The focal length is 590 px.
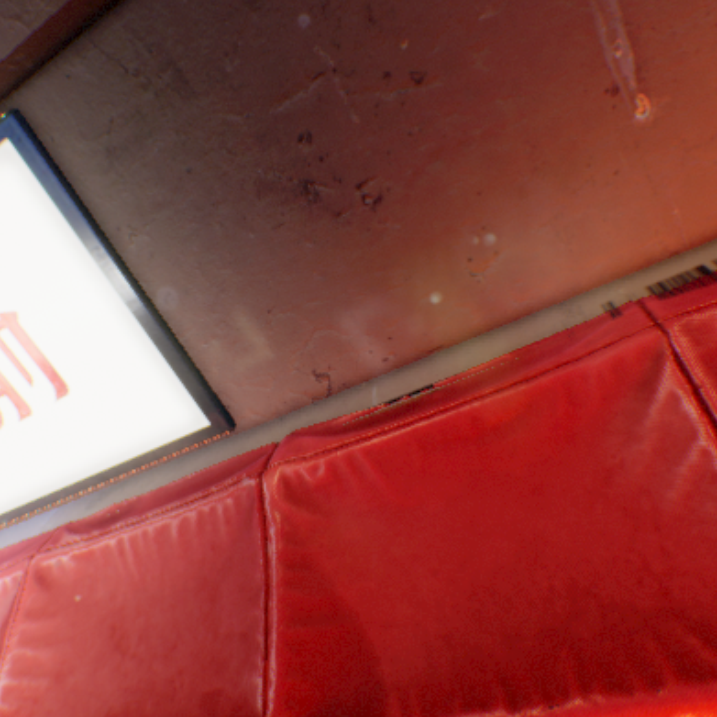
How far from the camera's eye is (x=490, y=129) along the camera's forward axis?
6.37 feet

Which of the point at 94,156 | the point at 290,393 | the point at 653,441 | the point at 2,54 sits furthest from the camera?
the point at 290,393

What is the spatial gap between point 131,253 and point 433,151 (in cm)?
124

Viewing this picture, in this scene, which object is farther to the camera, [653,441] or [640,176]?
[640,176]

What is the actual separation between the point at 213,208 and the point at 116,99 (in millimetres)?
509

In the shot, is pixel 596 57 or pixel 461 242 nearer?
pixel 596 57

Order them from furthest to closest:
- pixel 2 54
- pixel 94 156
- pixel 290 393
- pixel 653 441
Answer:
pixel 290 393 → pixel 94 156 → pixel 2 54 → pixel 653 441

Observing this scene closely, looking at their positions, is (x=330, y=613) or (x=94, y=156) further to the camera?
(x=94, y=156)

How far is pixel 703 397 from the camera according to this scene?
1.55 m

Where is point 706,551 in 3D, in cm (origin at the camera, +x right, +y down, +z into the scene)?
(77, 43, 142)

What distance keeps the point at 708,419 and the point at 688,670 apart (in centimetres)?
57

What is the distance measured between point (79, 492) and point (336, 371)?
60.0 inches

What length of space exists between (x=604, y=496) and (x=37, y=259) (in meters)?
2.21

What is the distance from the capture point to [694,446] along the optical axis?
151cm

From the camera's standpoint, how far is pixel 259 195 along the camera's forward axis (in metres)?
2.12

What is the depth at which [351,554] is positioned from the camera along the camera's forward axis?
1.87 metres

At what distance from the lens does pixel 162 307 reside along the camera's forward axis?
2.38 meters

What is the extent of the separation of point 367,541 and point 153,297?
4.29 feet

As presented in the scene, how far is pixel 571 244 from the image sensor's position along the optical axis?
209 cm

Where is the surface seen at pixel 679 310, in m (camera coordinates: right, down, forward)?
(0.88, -0.14, 1.73)

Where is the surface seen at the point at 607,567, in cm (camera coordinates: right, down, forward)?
(60, 51, 154)

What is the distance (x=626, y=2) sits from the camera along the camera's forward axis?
1750mm

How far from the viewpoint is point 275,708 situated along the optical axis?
162 cm
